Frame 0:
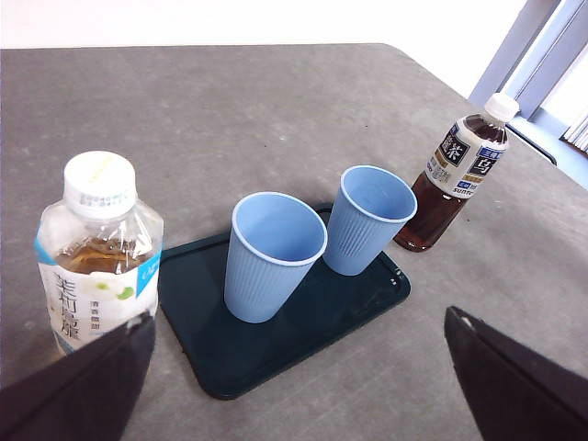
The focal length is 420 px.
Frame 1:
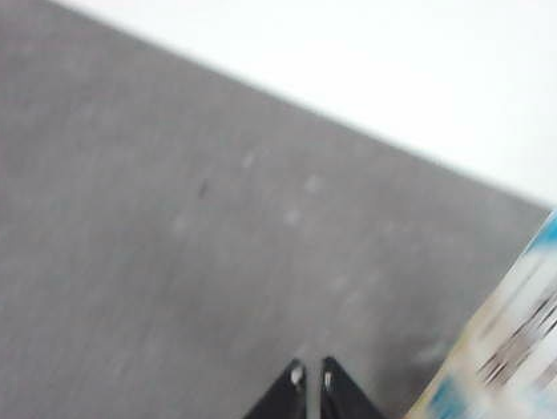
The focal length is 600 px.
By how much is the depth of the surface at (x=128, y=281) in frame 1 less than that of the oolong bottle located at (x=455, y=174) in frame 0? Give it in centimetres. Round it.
11 cm.
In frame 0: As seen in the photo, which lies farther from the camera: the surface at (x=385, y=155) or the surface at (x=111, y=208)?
The surface at (x=385, y=155).
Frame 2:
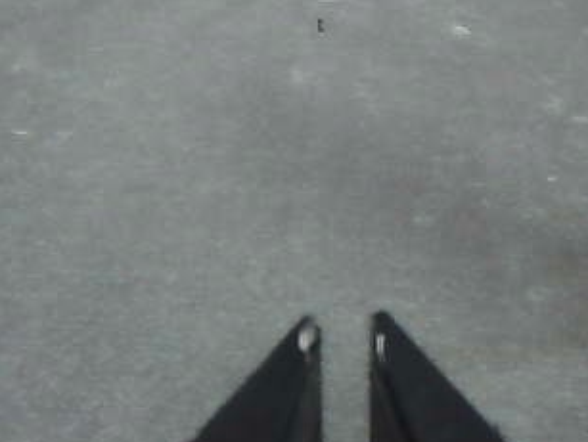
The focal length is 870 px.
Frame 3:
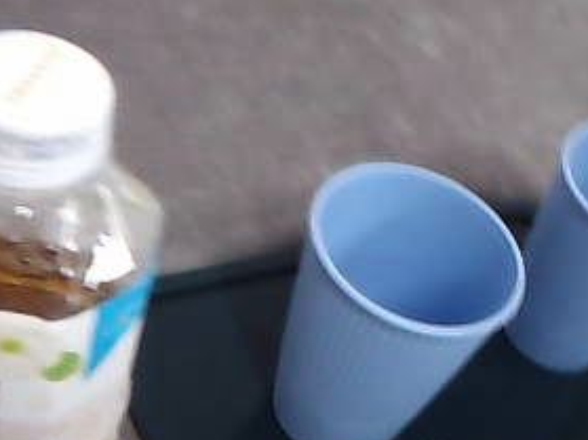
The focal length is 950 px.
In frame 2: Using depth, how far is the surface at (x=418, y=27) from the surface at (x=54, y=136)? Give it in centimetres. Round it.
Approximately 20 cm.
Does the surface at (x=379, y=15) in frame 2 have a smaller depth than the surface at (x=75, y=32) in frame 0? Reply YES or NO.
YES.
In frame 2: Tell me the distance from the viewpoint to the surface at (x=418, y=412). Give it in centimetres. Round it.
Approximately 9 cm.
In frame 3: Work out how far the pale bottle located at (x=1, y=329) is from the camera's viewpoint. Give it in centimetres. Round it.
Approximately 22 cm.
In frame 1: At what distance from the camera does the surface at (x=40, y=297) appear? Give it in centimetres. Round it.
Approximately 33 cm.
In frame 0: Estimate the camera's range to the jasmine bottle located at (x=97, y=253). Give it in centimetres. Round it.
Approximately 21 cm.
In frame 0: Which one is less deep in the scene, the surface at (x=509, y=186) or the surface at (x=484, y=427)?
The surface at (x=484, y=427).
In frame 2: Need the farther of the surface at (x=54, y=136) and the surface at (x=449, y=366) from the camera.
The surface at (x=54, y=136).
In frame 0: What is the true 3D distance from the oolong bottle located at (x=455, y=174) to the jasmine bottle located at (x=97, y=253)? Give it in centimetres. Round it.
Approximately 38 cm.
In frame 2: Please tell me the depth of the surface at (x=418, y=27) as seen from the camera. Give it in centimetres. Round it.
Approximately 46 cm.
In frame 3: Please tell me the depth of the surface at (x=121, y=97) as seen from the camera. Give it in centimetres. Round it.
Approximately 53 cm.
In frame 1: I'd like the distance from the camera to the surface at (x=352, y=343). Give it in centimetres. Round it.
Approximately 39 cm.
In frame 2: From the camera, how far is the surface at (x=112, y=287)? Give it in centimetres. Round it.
Approximately 30 cm.
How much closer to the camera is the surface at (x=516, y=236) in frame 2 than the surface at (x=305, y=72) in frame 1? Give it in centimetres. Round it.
38 cm.
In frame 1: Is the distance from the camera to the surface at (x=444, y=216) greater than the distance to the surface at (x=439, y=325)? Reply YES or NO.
YES.
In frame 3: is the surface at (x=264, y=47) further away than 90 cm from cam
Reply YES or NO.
NO.
